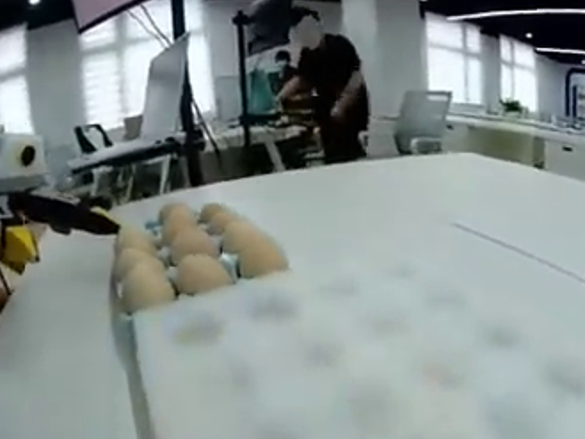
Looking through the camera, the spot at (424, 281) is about 270 millimeters away.
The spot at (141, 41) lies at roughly 3927 millimeters from the camera.
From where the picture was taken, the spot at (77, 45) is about 3592 millimeters away.
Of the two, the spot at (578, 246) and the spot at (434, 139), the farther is the spot at (434, 139).
